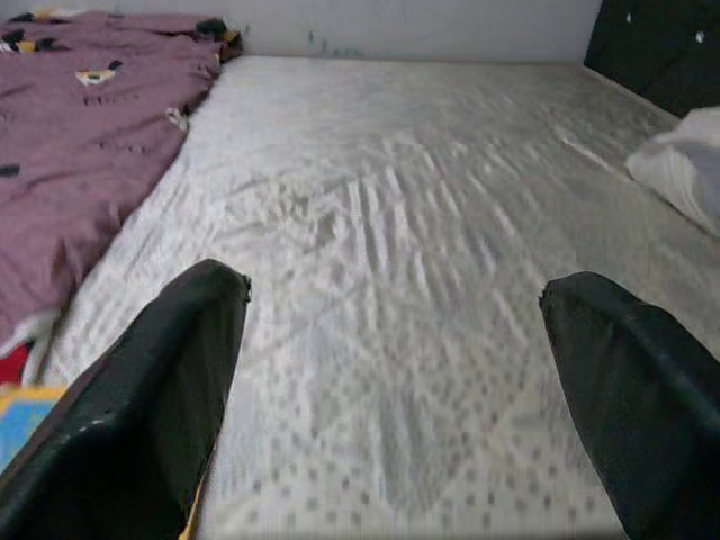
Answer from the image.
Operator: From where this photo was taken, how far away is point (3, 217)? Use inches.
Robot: Roughly 22.8 in.
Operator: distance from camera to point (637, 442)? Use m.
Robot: I'd say 0.071 m.
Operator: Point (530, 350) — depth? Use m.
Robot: Point (530, 350) sits about 0.469 m away.
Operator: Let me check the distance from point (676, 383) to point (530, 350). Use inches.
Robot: About 17.0 in.
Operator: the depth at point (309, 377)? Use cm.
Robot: I'd estimate 43.0 cm.
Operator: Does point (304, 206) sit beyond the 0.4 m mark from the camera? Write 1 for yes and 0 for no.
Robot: 1
